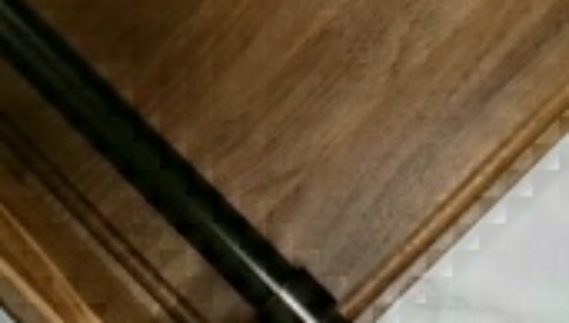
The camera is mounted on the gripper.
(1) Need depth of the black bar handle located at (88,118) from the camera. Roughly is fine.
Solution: roughly 38 centimetres
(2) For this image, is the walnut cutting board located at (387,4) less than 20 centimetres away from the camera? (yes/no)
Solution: no
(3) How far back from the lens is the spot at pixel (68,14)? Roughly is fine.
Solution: roughly 45 centimetres
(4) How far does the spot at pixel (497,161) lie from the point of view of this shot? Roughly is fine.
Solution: roughly 45 centimetres
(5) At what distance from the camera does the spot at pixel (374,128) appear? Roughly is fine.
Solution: roughly 45 centimetres
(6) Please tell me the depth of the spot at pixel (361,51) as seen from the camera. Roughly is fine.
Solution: roughly 45 centimetres
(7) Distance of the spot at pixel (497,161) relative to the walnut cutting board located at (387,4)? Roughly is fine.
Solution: roughly 8 centimetres
